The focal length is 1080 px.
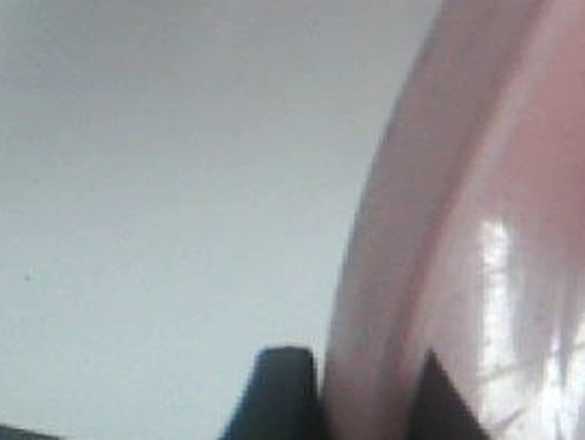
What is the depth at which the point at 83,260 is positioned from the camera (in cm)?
19.6

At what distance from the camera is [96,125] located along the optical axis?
186 mm

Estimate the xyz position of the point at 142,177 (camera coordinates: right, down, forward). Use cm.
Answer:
(-2.7, -0.8, 19.4)

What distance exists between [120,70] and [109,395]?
0.065m

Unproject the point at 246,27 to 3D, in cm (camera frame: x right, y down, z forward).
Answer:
(-0.8, -3.4, 18.9)

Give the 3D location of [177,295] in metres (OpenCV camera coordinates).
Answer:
(-0.022, 0.014, 0.208)

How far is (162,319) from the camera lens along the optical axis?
20.9cm

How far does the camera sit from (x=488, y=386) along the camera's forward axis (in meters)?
0.123

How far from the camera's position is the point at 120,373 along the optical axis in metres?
0.211

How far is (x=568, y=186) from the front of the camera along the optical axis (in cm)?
12.2

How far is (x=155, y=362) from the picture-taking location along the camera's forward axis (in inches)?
8.38

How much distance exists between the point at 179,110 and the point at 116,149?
13 millimetres

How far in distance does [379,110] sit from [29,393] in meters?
0.084

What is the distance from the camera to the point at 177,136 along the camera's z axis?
0.193m

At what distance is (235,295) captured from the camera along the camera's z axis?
0.700 feet
